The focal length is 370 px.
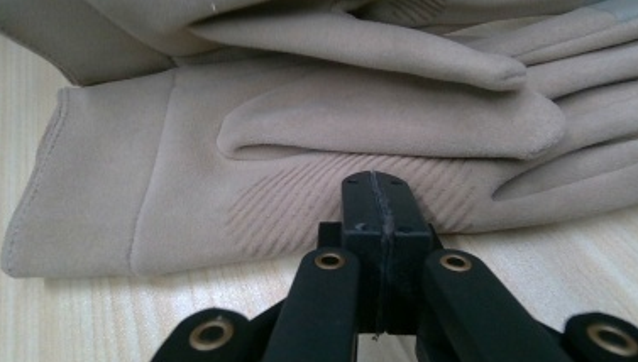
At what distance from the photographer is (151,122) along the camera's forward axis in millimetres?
140

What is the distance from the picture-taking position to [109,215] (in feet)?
0.37

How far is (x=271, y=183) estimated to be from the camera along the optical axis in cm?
10.8

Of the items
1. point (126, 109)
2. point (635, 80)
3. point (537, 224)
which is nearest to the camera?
point (537, 224)

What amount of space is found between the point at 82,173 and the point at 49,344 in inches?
2.14

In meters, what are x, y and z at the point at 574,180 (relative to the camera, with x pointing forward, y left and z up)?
(0.095, -0.069, 0.000)

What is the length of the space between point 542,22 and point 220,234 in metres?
0.13

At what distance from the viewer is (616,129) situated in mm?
99

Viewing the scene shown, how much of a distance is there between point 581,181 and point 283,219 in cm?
8.0

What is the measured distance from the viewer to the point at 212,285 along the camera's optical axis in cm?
10.3

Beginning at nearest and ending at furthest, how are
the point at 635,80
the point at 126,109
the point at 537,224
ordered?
the point at 537,224 → the point at 635,80 → the point at 126,109

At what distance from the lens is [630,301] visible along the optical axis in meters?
0.10

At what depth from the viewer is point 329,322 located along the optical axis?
5.2cm

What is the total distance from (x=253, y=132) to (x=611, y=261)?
0.365ft

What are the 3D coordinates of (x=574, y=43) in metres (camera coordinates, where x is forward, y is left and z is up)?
(0.120, -0.087, 0.047)

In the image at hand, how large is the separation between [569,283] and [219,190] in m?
0.10

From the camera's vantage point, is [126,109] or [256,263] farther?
[126,109]

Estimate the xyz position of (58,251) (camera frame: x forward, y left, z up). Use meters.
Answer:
(0.125, 0.086, -0.023)

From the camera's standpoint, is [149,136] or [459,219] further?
[149,136]

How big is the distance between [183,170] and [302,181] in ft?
0.14

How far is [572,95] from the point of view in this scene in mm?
116

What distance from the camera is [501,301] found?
54mm

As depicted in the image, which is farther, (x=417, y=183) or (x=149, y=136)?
(x=149, y=136)
